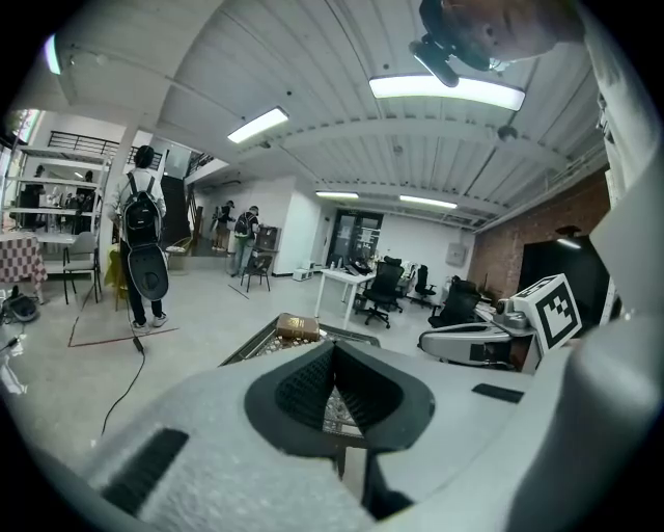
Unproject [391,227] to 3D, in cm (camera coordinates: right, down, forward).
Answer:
(196.4, -127.9, 491.1)

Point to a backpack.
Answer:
[144,243]

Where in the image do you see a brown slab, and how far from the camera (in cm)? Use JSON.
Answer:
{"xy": [299, 327], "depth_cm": 73.4}

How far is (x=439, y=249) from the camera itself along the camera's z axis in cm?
428.4

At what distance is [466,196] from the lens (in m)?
2.63

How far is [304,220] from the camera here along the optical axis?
4.47 metres

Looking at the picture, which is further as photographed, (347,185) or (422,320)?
(347,185)

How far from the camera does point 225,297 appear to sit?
217.6 centimetres

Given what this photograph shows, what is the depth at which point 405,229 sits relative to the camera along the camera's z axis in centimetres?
472.2

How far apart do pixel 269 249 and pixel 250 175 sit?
8.375 feet

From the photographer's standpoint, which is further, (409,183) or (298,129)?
(409,183)

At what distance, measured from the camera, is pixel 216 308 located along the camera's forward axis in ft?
5.92

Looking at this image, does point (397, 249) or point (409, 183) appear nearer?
point (409, 183)

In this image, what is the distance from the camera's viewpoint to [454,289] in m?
2.12

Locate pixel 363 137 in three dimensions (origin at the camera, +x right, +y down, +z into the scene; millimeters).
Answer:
(481, -1962, 1983)

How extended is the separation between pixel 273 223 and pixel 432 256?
15.666 feet

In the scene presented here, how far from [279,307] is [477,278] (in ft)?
15.01

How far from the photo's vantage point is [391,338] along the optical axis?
2142 mm

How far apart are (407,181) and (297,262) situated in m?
3.57
